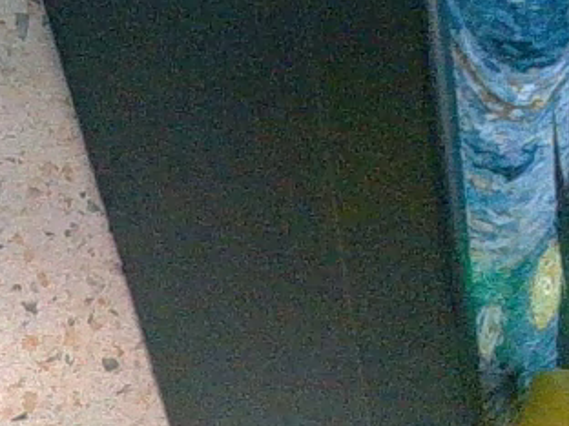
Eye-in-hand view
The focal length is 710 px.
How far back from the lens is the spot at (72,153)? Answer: About 4.9 inches.
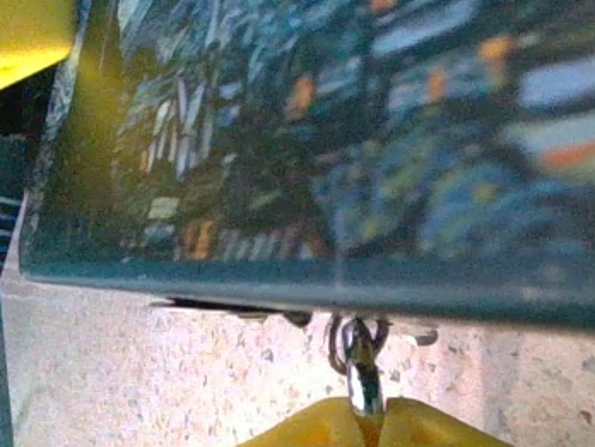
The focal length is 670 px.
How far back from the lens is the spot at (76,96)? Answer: About 5.1 inches.
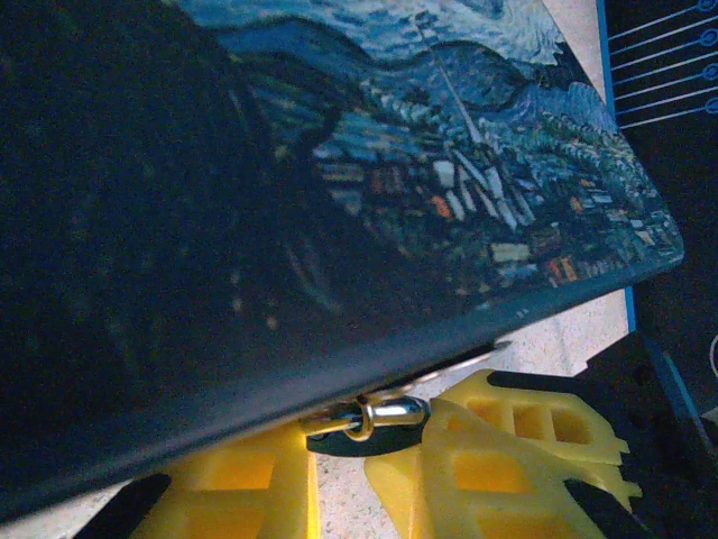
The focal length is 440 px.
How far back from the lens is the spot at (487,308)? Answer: About 2.4 inches.
